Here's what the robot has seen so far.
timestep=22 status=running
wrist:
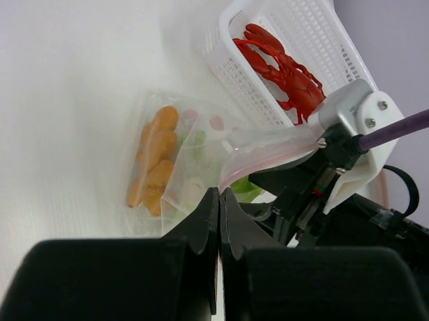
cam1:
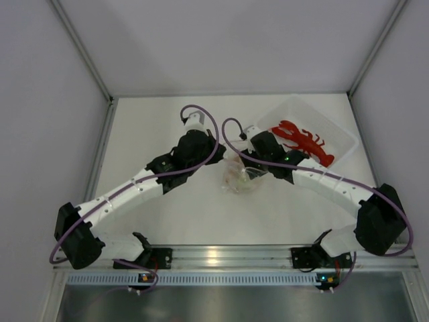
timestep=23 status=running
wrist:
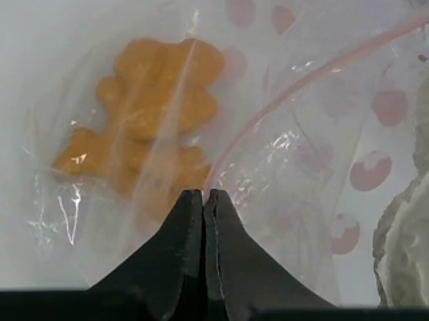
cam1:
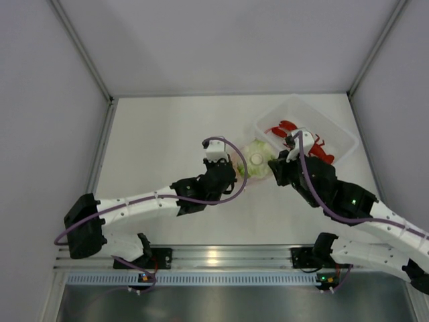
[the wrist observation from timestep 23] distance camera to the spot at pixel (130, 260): 9.4 cm
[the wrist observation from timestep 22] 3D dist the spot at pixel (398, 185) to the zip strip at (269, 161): 60.7 cm
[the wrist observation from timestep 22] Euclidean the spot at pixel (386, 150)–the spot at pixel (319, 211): 6.1 cm
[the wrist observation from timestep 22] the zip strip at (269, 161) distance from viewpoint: 17.2 cm
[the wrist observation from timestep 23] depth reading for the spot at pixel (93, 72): 35.4 cm
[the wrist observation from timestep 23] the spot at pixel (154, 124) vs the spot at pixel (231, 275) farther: the spot at pixel (154, 124)
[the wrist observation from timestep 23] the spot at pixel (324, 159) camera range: 40.1 cm
